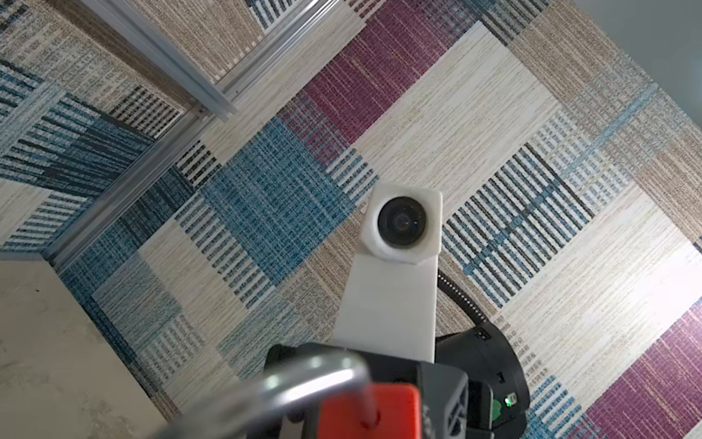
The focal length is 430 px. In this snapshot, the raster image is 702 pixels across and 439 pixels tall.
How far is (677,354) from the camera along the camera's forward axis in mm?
662

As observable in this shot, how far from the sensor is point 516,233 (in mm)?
703

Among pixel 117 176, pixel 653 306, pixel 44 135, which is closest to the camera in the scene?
pixel 44 135

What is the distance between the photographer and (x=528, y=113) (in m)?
0.715

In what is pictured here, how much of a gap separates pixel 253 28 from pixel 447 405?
702mm

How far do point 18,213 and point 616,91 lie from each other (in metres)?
0.955

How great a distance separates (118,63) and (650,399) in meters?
0.920

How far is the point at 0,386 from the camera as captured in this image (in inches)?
20.37

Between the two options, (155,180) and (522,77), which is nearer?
(522,77)

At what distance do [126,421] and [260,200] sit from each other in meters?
0.366

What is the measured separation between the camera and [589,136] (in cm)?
69.9

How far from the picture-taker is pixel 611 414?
66.8 cm

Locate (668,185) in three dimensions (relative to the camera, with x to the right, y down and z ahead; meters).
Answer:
(0.520, -0.052, 0.678)

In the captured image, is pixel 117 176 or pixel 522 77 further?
pixel 117 176

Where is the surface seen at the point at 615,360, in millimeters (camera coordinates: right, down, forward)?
(430, 213, 672)

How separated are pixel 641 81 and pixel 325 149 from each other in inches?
21.35

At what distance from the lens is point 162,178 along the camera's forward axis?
802mm

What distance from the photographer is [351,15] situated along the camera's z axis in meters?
0.777

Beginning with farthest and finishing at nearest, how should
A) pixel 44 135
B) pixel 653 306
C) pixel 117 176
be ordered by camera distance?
pixel 117 176, pixel 653 306, pixel 44 135

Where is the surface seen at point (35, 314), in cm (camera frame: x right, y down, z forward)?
(-44.3, 12.7, 63.9)

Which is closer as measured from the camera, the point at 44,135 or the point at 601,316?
the point at 44,135

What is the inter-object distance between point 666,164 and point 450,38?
0.409 m

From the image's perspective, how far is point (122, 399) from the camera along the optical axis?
656mm
